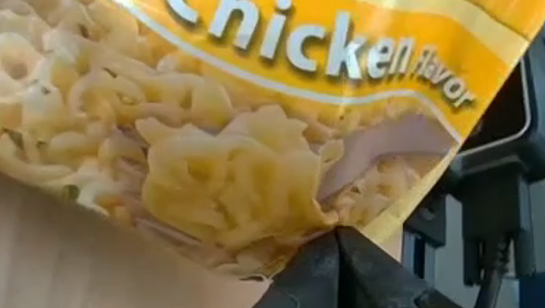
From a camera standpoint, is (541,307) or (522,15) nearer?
(522,15)

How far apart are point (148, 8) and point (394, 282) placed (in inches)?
2.32

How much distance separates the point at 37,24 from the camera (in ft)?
0.255

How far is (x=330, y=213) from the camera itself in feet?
0.321

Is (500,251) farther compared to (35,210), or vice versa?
(500,251)

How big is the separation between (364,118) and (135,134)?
4.2 cm

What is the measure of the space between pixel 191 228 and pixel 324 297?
1.38 inches

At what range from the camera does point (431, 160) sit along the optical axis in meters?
0.102

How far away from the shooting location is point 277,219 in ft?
0.310

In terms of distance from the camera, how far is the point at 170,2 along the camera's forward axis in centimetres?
7.7

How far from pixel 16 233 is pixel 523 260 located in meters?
0.144

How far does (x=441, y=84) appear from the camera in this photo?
0.306 feet

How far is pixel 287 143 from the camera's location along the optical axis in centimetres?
8.8

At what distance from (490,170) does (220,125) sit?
120 millimetres

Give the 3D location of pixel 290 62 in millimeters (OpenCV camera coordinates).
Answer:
(3, -16, 83)

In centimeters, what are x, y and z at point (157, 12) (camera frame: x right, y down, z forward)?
(-1.8, -2.3, 7.8)

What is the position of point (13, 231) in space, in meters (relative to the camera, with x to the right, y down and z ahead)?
(-0.054, 0.016, 0.100)

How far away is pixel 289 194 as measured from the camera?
9.2 cm

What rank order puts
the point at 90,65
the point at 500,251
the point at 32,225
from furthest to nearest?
the point at 500,251
the point at 32,225
the point at 90,65

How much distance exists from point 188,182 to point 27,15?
1.49 inches

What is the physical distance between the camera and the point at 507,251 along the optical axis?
6.06 inches

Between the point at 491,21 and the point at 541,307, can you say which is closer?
the point at 491,21

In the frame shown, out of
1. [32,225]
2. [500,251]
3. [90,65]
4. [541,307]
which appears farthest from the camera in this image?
[541,307]
